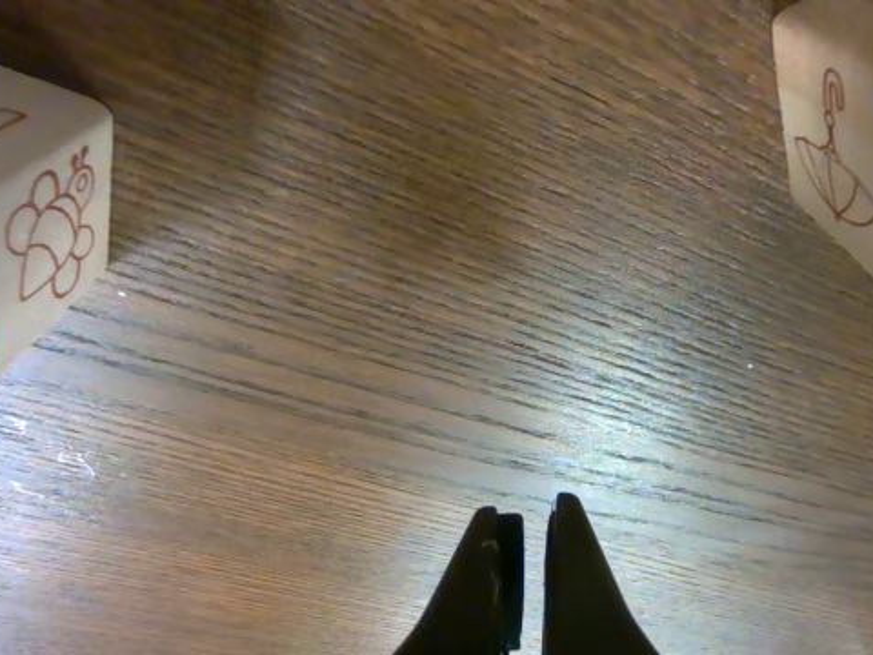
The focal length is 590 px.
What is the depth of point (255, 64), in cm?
8.3
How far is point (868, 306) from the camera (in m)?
0.113
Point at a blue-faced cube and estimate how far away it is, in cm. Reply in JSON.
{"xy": [11, 217], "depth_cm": 6.8}
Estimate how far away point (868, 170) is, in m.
0.068
